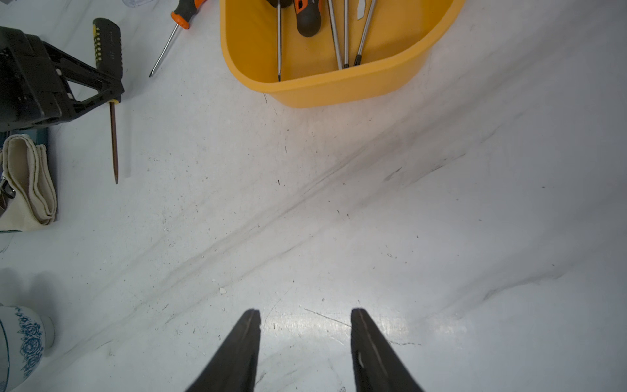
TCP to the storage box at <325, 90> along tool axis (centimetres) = 10.9
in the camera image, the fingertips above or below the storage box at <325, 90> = below
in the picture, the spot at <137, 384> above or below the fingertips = below
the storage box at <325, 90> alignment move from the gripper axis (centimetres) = right: 1.3; up: 8.1
